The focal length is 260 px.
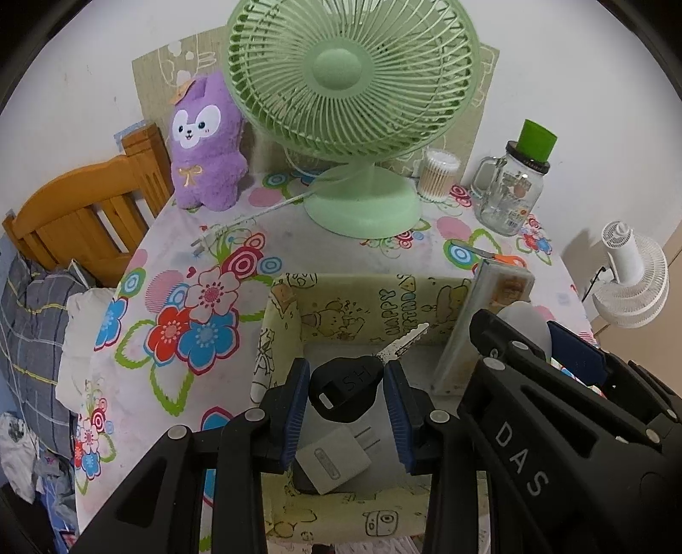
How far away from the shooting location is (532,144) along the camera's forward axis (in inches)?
9.19

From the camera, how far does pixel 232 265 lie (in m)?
0.297

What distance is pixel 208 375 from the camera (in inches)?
8.71

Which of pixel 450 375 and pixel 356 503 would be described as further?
pixel 450 375

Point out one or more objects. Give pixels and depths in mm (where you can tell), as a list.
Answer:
- white charger plug [333,460]: 161 mm
- yellow cartoon-print box [362,298]: 179 mm
- wooden chair [81,213]
- black-headed key [348,388]: 113 mm

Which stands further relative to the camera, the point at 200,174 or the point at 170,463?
the point at 200,174

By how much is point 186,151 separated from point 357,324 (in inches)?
13.09

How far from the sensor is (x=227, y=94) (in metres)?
0.253

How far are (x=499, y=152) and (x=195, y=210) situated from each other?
1.796 ft

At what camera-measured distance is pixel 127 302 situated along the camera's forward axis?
0.258 meters

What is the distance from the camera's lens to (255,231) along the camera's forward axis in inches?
13.01

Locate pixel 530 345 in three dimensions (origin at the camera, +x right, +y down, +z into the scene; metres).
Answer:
(0.069, 0.018, 0.078)

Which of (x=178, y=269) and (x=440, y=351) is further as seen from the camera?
(x=178, y=269)

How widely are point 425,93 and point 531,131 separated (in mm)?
211

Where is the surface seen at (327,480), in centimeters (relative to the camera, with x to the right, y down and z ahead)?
(-1.2, 12.9, 15.2)

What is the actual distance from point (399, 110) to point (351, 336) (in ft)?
0.616

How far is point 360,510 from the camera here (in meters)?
0.106

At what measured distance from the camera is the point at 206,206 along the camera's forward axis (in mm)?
349
